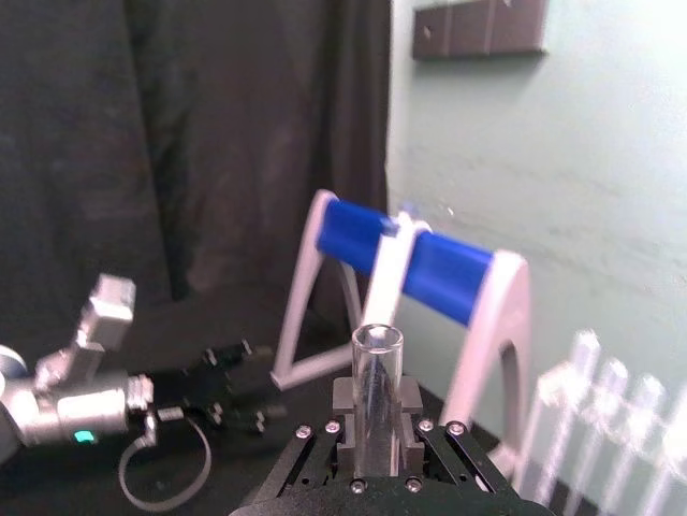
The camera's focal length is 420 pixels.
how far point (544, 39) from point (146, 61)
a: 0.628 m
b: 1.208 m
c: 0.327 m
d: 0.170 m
a: 0.628 m
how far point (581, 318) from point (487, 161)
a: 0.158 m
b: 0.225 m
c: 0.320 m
c: 0.320 m
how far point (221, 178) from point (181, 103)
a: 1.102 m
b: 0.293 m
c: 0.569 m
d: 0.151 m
d: 0.151 m
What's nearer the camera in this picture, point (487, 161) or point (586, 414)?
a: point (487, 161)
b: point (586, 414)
b: point (586, 414)
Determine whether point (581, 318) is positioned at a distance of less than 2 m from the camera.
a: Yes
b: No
a: Yes
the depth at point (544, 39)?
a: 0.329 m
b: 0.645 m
b: 0.645 m
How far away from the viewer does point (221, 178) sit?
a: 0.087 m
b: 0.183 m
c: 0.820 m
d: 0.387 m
c: 0.820 m
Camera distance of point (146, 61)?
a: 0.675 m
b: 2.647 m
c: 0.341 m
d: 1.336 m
a: 0.675 m
